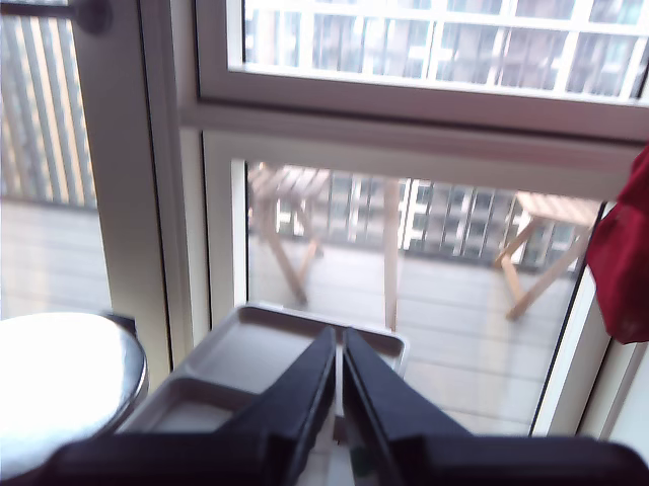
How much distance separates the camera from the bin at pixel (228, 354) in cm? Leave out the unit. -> 57.4
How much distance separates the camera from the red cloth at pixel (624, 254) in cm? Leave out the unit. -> 37.8
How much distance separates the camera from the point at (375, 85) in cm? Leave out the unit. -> 64.2
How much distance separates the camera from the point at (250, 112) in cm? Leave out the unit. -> 66.0
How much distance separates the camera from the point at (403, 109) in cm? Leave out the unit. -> 65.0
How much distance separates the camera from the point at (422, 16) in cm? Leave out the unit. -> 61.9
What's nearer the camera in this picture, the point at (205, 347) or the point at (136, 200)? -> point at (205, 347)
